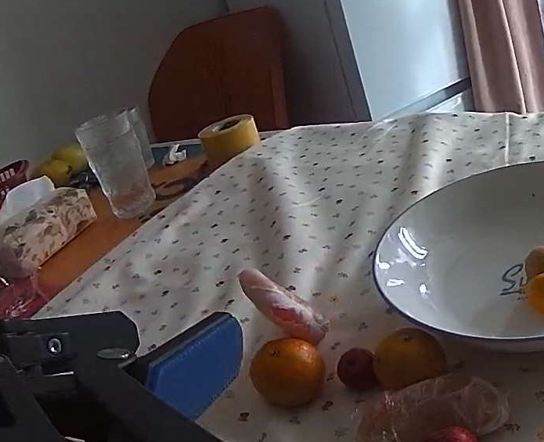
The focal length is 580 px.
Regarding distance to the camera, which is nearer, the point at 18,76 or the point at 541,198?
the point at 541,198

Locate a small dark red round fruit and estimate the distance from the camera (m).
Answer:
[356,368], 0.319 m

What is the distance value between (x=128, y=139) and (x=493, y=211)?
46.3 centimetres

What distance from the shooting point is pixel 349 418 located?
0.307 m

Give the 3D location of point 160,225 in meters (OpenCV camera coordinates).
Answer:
(-0.125, 0.006, 0.642)

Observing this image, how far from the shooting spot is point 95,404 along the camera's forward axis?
0.084 metres

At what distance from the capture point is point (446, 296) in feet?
1.183

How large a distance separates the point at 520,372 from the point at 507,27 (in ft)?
3.937

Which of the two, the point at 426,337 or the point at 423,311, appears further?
the point at 423,311

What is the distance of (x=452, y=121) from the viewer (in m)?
0.641

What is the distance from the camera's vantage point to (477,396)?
0.867 feet

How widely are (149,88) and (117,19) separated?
0.208m

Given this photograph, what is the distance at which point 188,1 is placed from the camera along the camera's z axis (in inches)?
59.90

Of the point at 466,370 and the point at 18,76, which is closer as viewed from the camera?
the point at 466,370

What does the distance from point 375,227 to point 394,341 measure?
19.7 cm

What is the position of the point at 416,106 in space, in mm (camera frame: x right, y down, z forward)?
(330, -264, 1296)

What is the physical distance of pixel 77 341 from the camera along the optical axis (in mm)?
197

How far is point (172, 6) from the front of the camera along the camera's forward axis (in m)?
1.506
